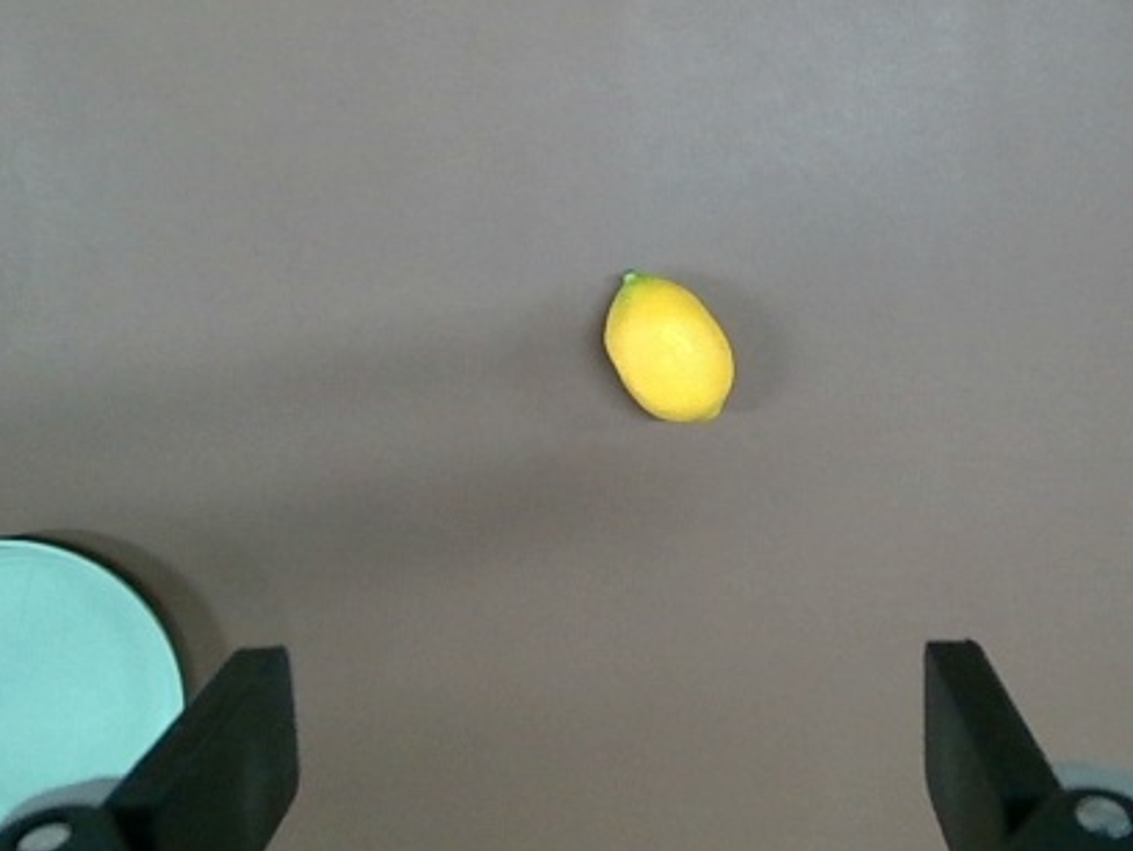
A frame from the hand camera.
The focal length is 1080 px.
1. Looking at the lemon at (668, 350), how wide is it?
[A] 5.0 cm
[B] 8.7 cm
[C] 1.7 cm
[D] 2.9 cm
[B] 8.7 cm
